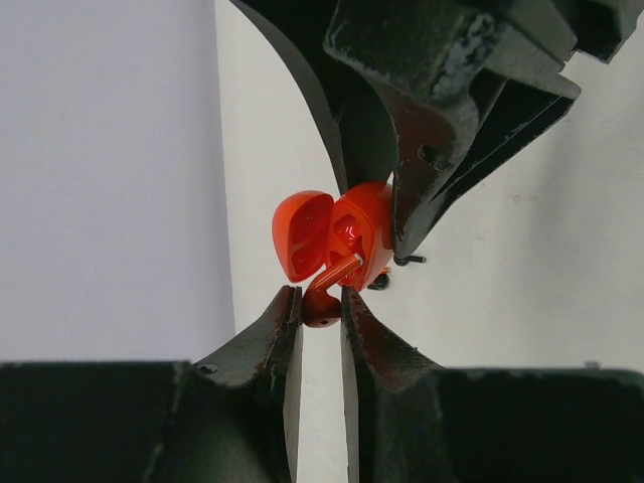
Question: Is the point at (x=84, y=101) further away from the camera than the point at (x=485, y=182)?
Answer: yep

Question: How far is the point at (x=593, y=374) to the point at (x=160, y=66)? Round it. Tell me briefly.
Answer: I'd say 68 cm.

Question: Of the point at (x=593, y=374) and the point at (x=160, y=66), which is a longer way from the camera? Tell me briefly.
Answer: I think the point at (x=160, y=66).

Question: Which is closer: the point at (x=197, y=256), the point at (x=468, y=268)? Tell me briefly.
Answer: Should be the point at (x=468, y=268).

